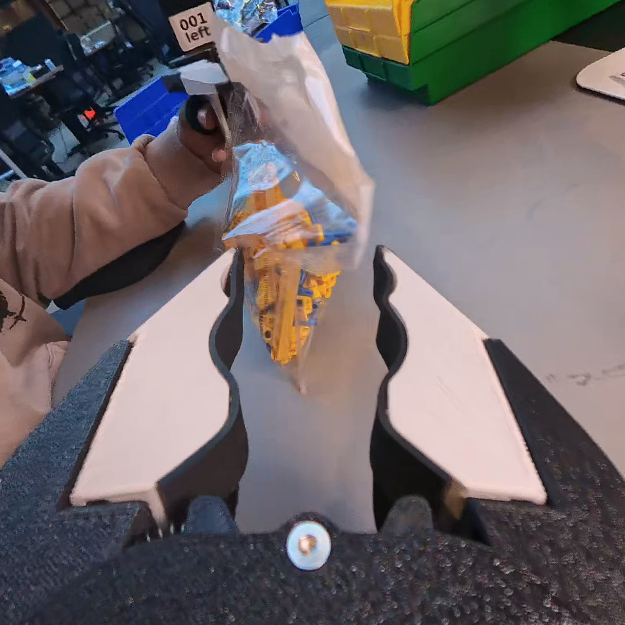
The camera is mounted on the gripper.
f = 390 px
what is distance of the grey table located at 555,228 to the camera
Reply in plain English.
The grey table located at 555,228 is at a depth of 9.5 inches.
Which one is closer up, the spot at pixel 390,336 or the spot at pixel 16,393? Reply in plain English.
Between the spot at pixel 390,336 and the spot at pixel 16,393, the lens is nearest to the spot at pixel 390,336.
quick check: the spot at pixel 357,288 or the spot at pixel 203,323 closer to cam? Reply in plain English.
Between the spot at pixel 357,288 and the spot at pixel 203,323, the one more in the foreground is the spot at pixel 203,323.
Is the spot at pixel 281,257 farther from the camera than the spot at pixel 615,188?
nope
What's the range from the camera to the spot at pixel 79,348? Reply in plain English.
The distance between the camera and the spot at pixel 79,348 comes out to 14.8 inches.
